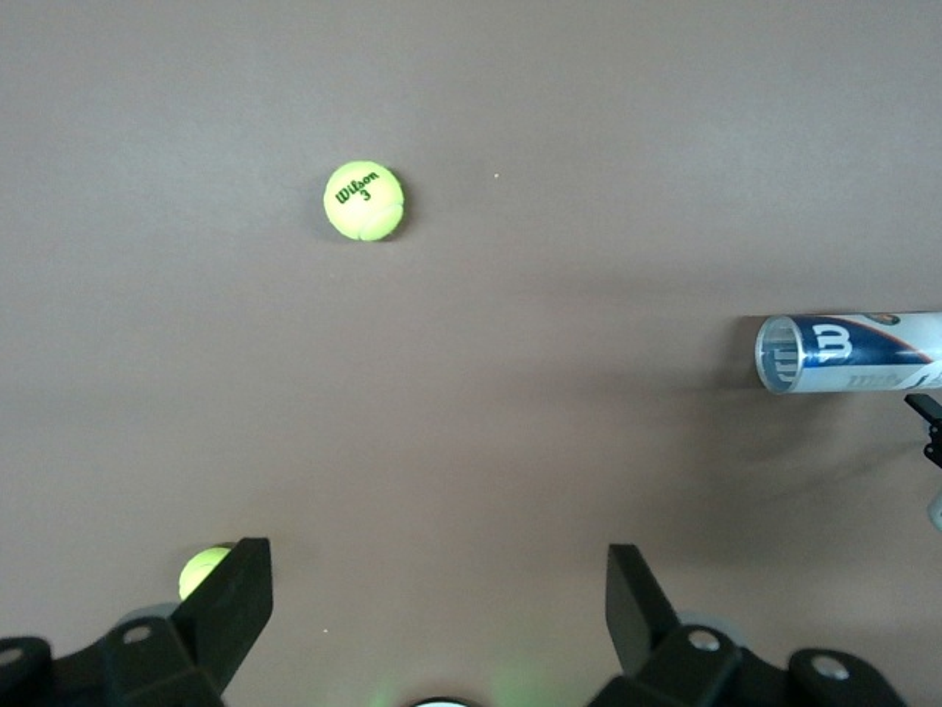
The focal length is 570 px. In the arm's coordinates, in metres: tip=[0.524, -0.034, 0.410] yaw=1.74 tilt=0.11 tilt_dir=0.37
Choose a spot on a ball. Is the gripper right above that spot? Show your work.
Ball: pixel (364, 199)
Where the gripper would land: (455, 339)
Offset right in the image ≈ -0.072 m
Offset up in the image ≈ 0.132 m
Image right, in the arm's axes = (cos(yaw), sin(yaw)) = (cos(1.74), sin(1.74)) = (-0.168, 0.986)
Image up, in the arm's axes = (-sin(yaw), cos(yaw)) = (-0.986, -0.168)
Move = offset right * image right + offset up * image up = -0.072 * (-0.168, 0.986) + 0.132 * (-0.986, -0.168) = (-0.118, -0.093) m
New position = tip + move = (0.524, -0.034) + (-0.118, -0.093) = (0.406, -0.127) m
Length of the move = sqrt((-0.118)^2 + (-0.093)^2) = 0.150 m
Lined up (within 0.02 m)? 0.150 >= 0.02, so no
